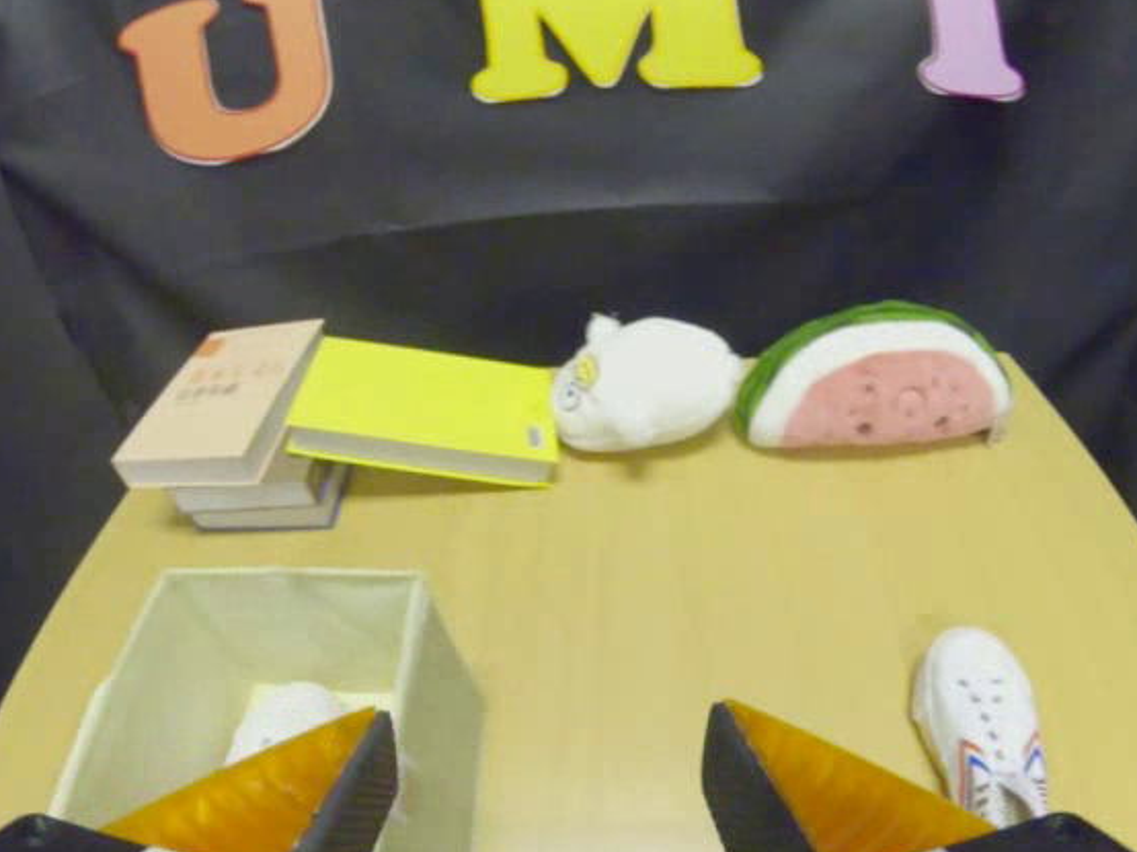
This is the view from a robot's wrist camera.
After the wrist spins the camera 180 degrees about its viewing axis, where does the watermelon-slice plush appear, left or right? left
If the aim is to nudge the watermelon-slice plush so it ends up nearer the yellow book, should the gripper contact the watermelon-slice plush on its left or right side from the camera's perspective? right
After swapping the positions of the white plush toy and the yellow book in an editor, which side of the white plush toy is the yellow book on, right or left? right
